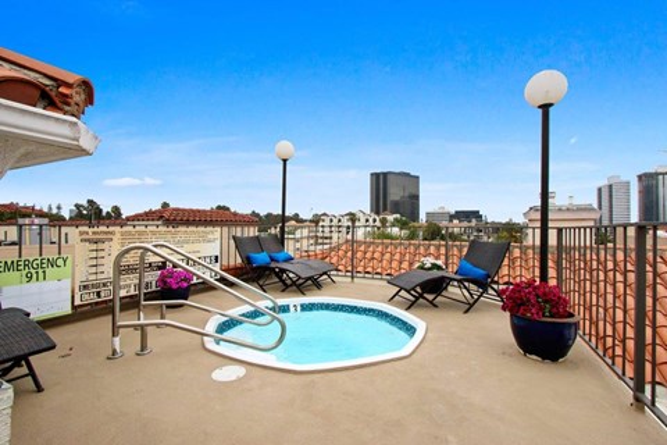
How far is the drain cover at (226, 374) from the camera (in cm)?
256.1
